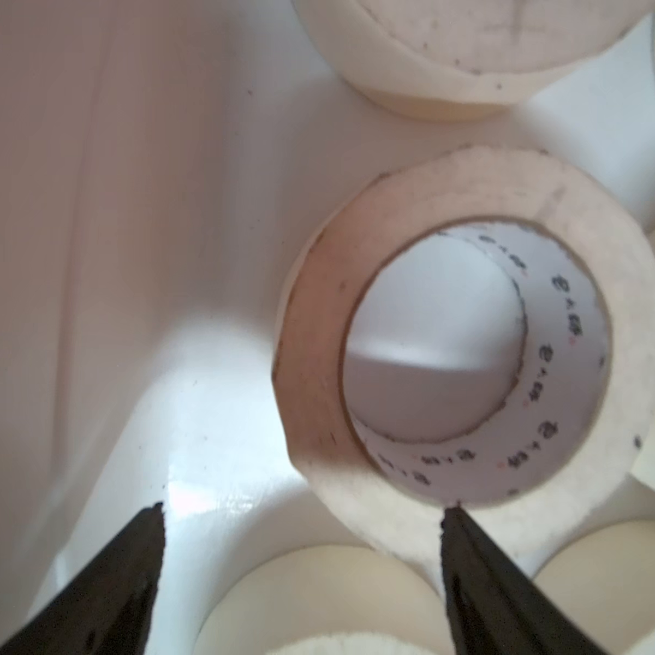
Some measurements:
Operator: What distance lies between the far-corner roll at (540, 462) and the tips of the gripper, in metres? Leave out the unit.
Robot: 0.080
